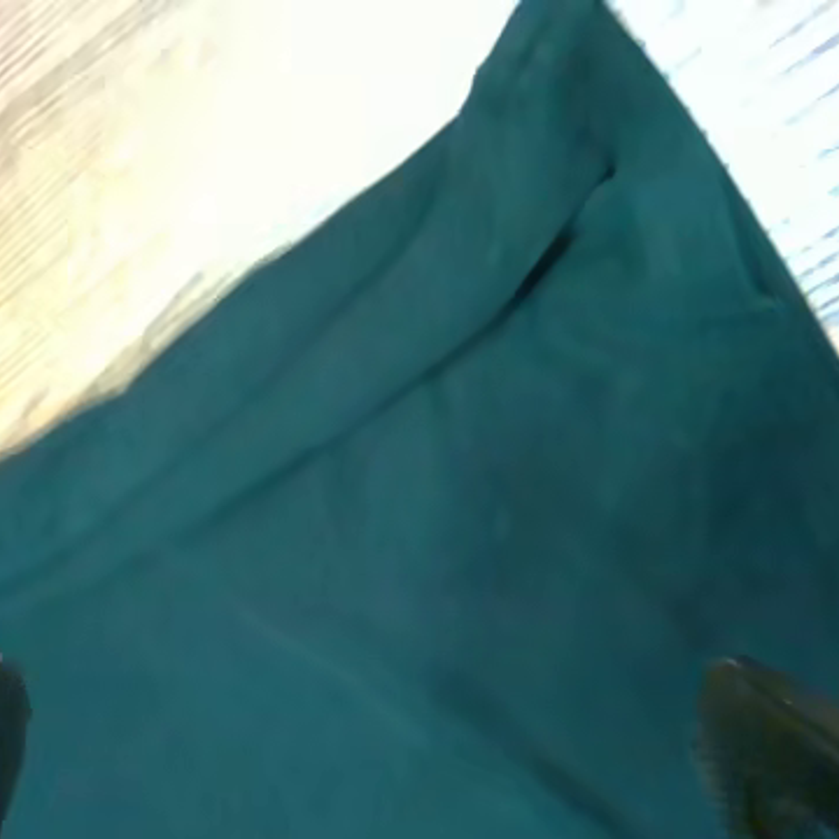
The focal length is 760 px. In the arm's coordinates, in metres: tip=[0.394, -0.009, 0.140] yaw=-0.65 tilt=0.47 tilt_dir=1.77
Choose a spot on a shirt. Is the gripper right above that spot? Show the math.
Shirt: at (506, 467)
Spot straight below the gripper: (532, 475)
Offset right in the picture ≈ -0.008 m
Offset up in the picture ≈ 0.002 m
Picture right, in the arm's axes = (cos(yaw), sin(yaw)) = (cos(-0.65), sin(-0.65)) = (0.796, -0.605)
Picture up, in the arm's axes = (-sin(yaw), cos(yaw)) = (0.605, 0.796)
Move = offset right × picture right + offset up × picture up = -0.008 × (0.796, -0.605) + 0.002 × (0.605, 0.796) = (-0.005, 0.006) m
Target = tip + move = (0.394, -0.009) + (-0.005, 0.006) = (0.389, -0.003) m
Distance to move = √((-0.005)² + 0.006²) = 0.008 m
Lined up (within 0.02 m)? 0.008 < 0.02, so yes
